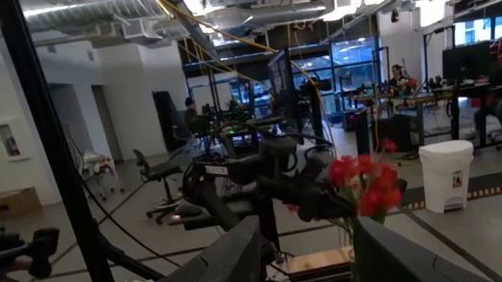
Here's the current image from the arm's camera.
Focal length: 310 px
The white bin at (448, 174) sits 284 cm from the camera.
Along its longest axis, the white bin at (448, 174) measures 66 cm.
